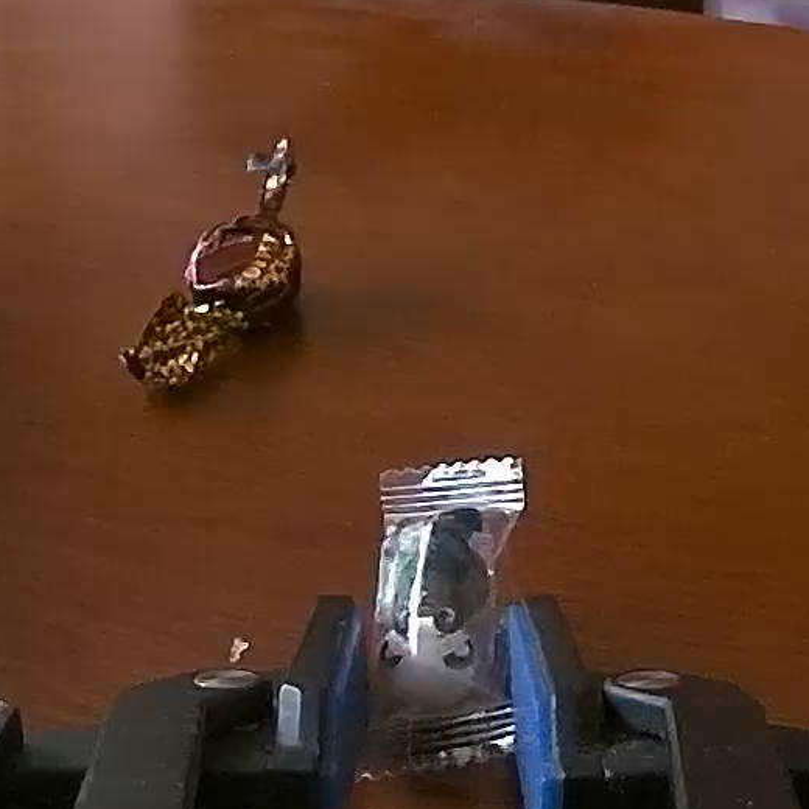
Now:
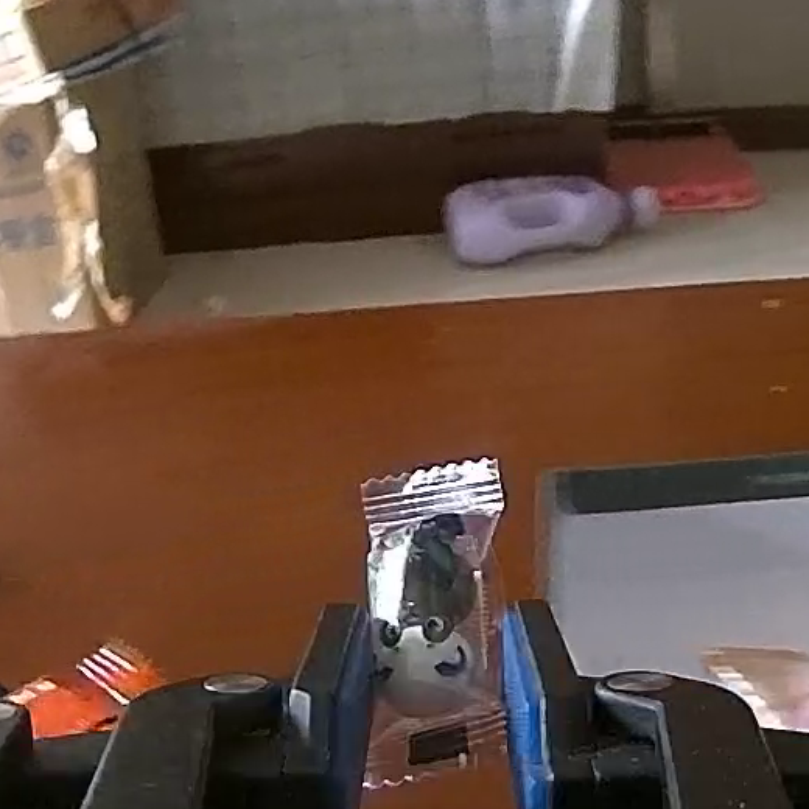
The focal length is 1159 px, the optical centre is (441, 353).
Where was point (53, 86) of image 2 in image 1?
out of view
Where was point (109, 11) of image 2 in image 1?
out of view
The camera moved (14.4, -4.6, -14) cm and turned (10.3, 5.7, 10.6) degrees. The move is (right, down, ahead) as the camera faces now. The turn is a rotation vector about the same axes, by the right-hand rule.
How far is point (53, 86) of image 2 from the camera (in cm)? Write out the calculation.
Same point in image 1: out of view, so can't triangulate
Depth by eye ≈ 149.0 cm
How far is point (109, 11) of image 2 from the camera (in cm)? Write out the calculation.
Same point in image 1: out of view, so can't triangulate
Depth by eye ≈ 157.4 cm
